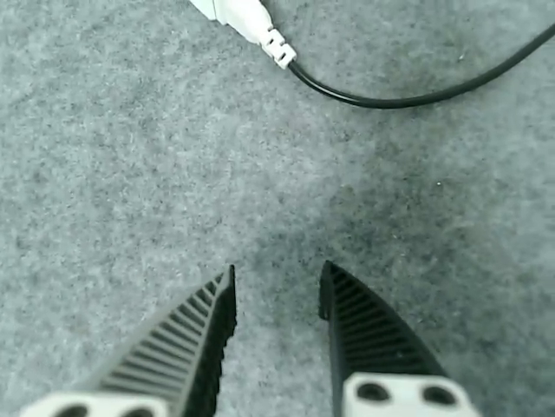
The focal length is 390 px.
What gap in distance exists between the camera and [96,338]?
6.01 inches

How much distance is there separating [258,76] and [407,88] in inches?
2.05

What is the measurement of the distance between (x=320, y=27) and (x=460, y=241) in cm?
9.0

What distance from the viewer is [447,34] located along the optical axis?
13.5 centimetres

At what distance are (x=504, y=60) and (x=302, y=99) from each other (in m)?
0.070

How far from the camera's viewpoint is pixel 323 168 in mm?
142

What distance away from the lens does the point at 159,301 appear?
0.149m

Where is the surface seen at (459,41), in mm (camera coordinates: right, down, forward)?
(65, -56, 135)

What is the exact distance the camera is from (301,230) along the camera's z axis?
0.144 meters

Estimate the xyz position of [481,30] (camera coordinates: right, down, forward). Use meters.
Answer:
(0.072, -0.059, 0.135)

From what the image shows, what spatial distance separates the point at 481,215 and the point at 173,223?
11.1cm

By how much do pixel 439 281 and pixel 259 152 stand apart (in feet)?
0.260

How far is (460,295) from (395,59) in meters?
0.086

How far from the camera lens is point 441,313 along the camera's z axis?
14.2cm

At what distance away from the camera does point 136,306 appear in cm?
15.1

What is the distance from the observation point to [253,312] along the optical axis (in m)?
0.147

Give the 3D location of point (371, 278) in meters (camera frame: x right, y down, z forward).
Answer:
(0.037, 0.026, 0.143)

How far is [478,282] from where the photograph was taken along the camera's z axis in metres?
0.140
